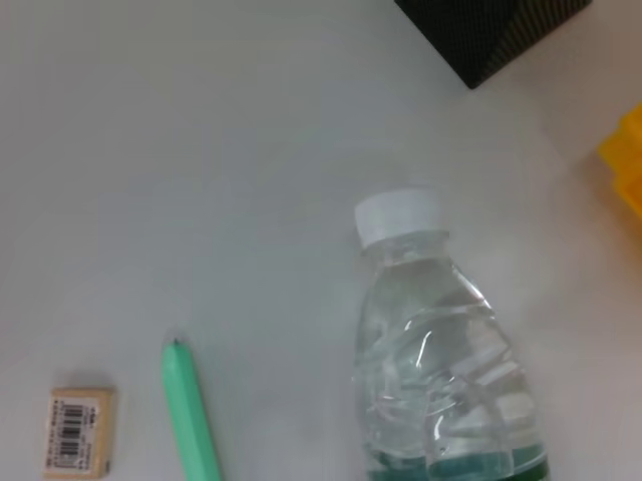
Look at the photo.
distance from camera to the point at [346, 461], in inches? 9.2
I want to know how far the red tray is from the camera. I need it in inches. not visible
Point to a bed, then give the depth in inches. no bed in this image
What is the direct line distance between the point at [473, 175] and the point at [47, 235], in inches? 7.0
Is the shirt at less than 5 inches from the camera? shirt not found
how far away is the bottle cap from the camera in this shot
I need it in inches. 9.9
